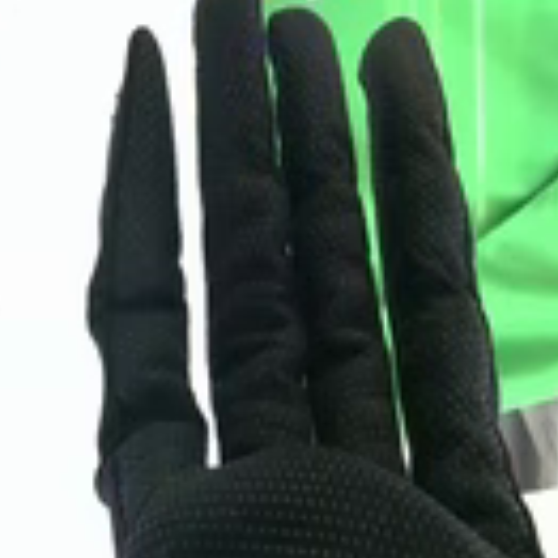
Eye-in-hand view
How far back from the lens is pixel (19, 236) (m)? Answer in JSON.
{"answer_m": 0.185}
Can you tell how far pixel (36, 159) is from the camera (m)? Answer in JSON.
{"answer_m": 0.194}
how much deeper in the frame is pixel (543, 308) than pixel (2, 470)
Give it in m. Answer in JSON.
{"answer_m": 1.293}
closer to camera: pixel (487, 6) or pixel (36, 296)? Answer in JSON.
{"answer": "pixel (36, 296)"}
Tell me the distance from the camera to pixel (19, 347). Give it in m. Answer in JSON.
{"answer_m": 0.184}
Between pixel (487, 6) and pixel (19, 236), how far is it (m)? Answer in JSON.
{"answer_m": 1.308}
how far is it pixel (2, 470) to pixel (19, 347)
Give it in m. Answer in JSON.
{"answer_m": 0.025}
